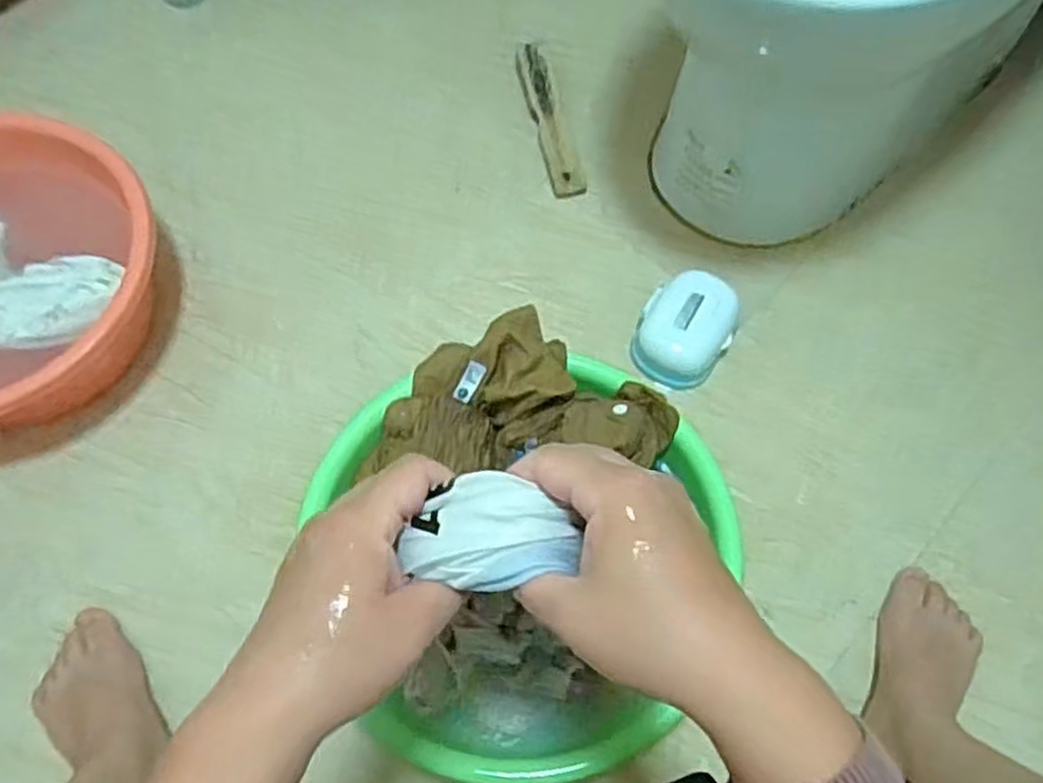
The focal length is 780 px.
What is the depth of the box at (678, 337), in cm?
83.8
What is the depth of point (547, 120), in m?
0.924
